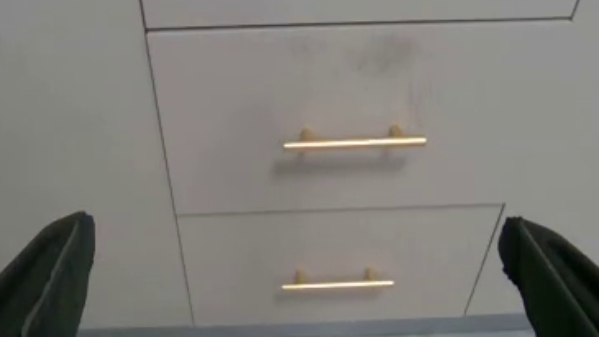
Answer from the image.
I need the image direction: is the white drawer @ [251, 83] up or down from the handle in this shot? Up
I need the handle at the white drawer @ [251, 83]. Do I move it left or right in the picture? Left
